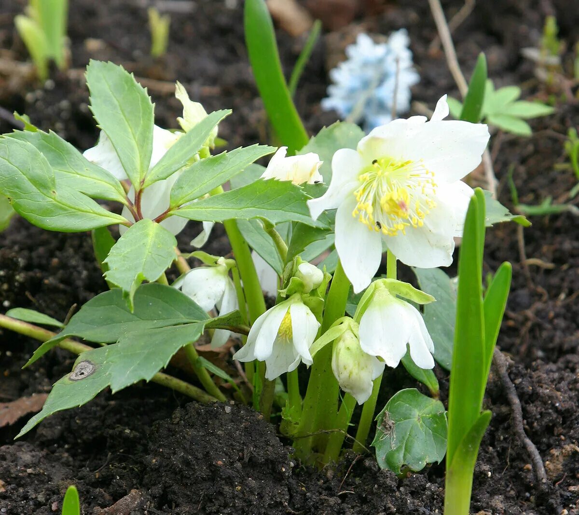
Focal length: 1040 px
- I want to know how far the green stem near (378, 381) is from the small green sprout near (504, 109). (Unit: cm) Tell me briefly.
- Estimated: 25.7 centimeters.
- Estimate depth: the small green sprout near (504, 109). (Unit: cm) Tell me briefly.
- Close to 56.3 centimeters.
